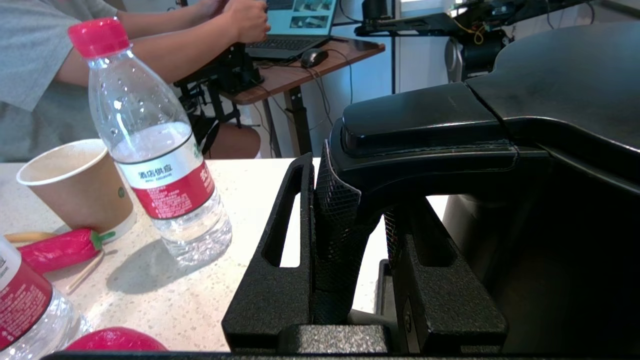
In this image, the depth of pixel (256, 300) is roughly 7.4 cm.
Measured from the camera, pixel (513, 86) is 9.7 cm away.
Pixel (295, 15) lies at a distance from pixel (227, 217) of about 108.6 cm.
